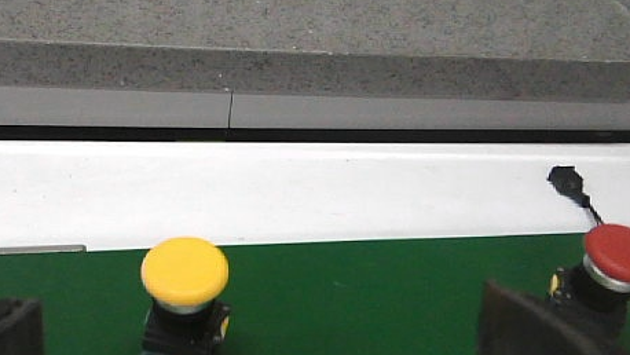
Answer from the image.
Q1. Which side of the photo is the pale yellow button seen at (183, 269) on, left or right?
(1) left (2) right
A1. 1

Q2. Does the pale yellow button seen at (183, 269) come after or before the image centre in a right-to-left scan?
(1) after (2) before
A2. 1

